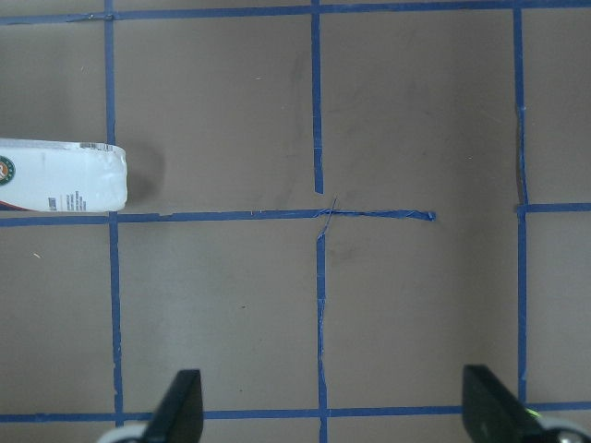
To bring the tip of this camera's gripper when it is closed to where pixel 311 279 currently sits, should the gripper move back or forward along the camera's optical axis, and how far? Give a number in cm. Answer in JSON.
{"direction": "forward", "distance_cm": 34.4}

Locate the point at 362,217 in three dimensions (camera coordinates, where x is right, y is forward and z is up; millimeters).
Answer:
(77, 502, 7)

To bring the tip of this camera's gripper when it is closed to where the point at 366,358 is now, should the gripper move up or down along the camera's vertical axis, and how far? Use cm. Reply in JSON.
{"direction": "down", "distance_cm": 10.2}

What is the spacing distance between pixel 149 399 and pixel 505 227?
46.7cm

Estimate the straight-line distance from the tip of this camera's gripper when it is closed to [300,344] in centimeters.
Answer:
35.6

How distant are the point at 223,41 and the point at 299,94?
0.108m

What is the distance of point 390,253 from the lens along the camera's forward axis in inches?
19.78

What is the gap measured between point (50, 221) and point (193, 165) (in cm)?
18.2

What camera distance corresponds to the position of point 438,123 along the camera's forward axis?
1.635ft

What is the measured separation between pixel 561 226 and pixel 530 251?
0.153 ft

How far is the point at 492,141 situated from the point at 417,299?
20.4 centimetres

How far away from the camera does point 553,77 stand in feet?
1.626

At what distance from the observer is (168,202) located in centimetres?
50.3

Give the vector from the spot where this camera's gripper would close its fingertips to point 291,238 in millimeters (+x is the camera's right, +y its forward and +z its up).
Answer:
(-18, 343, 40)

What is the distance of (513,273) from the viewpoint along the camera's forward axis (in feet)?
1.648

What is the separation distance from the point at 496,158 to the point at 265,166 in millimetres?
269

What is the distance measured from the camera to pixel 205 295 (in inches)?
19.91

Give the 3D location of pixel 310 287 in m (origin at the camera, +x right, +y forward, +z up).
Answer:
(0.017, 0.504, -0.076)

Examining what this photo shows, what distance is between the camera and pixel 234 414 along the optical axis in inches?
20.04

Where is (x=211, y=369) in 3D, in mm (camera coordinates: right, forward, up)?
(-100, 508, -174)

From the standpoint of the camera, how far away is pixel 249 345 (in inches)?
19.95

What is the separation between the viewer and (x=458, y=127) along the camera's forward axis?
1.635 feet
